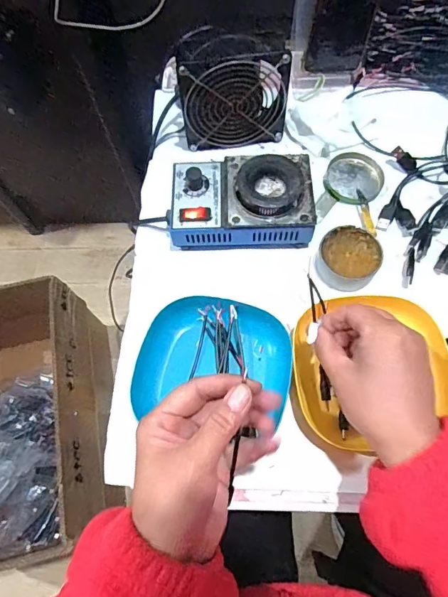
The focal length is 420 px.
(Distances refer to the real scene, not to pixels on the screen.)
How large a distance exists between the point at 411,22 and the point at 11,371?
0.96m

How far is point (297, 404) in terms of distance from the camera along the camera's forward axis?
38.7cm

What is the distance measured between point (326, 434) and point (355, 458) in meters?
0.03

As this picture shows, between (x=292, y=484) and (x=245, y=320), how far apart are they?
0.15 meters

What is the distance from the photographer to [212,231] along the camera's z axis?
17.23 inches

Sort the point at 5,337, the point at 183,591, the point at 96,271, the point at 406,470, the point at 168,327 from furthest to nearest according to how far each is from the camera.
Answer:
1. the point at 96,271
2. the point at 5,337
3. the point at 168,327
4. the point at 406,470
5. the point at 183,591

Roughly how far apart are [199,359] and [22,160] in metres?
0.75

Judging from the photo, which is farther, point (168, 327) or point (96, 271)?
point (96, 271)

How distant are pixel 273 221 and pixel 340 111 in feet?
0.67

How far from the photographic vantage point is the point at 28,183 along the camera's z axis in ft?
3.26

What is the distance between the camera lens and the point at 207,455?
0.26m

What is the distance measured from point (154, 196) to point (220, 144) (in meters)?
0.10

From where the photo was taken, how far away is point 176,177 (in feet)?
1.51

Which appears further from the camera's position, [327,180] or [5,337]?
[5,337]

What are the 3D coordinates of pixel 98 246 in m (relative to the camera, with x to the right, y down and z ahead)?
(-0.320, -0.133, 1.078)

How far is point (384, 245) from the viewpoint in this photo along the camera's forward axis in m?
0.46

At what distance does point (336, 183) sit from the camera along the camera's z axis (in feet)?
1.61

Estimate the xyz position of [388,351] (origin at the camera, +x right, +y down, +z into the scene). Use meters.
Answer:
(0.113, 0.037, 0.291)

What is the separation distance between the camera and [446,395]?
0.37m

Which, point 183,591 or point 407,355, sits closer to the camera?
point 183,591

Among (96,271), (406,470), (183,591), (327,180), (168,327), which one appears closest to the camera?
(183,591)

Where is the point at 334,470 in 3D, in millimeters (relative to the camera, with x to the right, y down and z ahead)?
(97, 151, 370)

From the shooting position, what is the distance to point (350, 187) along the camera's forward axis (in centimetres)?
49.0
